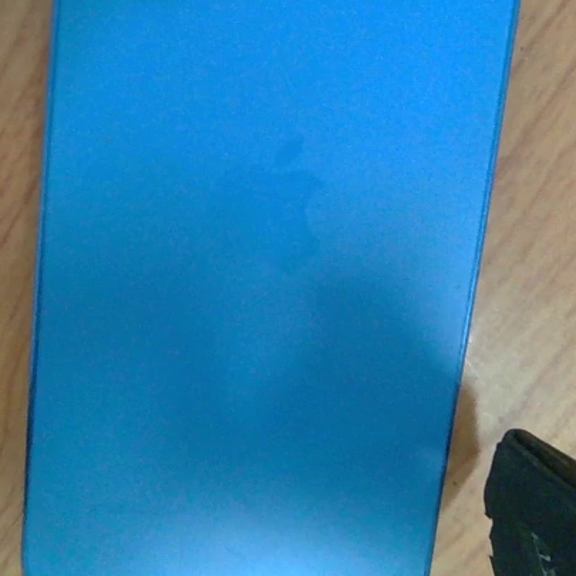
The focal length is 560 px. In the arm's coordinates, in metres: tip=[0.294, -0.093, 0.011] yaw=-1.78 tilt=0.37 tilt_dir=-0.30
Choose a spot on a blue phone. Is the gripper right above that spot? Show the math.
Blue phone: at (276, 91)
Going straight down, the gripper lands at: (232, 445)
Error right in the picture ≈ 0.007 m
Error up in the picture ≈ 0.058 m
Picture right, in the arm's axes = (cos(yaw), sin(yaw)) = (cos(-1.78), sin(-1.78)) = (-0.208, -0.978)
Picture up, in the arm's axes = (-sin(yaw), cos(yaw)) = (0.978, -0.208)
Move = error right · picture right + error up · picture up = 0.007 · (-0.208, -0.978) + 0.058 · (0.978, -0.208) = (0.055, -0.019) m
Target = tip + move = (0.294, -0.093) + (0.055, -0.019) = (0.349, -0.112) m
Length of the move = √(0.055² + (-0.019)²) = 0.058 m
Lined up (within 0.02 m)? 0.058 ≥ 0.02, so no
